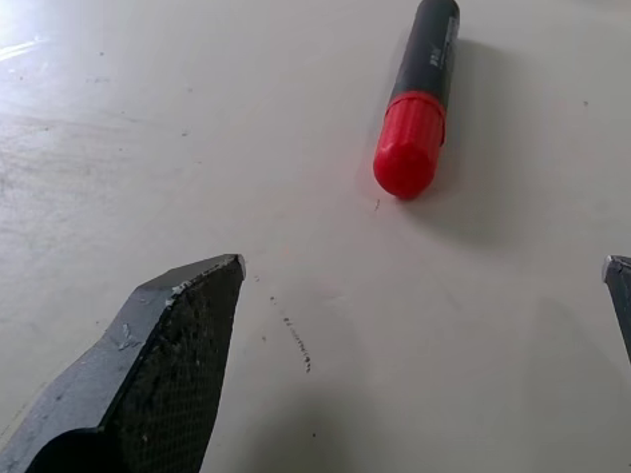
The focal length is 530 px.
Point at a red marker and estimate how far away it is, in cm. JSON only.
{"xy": [415, 124], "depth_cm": 14.6}
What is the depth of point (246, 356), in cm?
11.2
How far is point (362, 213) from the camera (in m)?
0.15
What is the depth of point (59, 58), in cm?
20.7
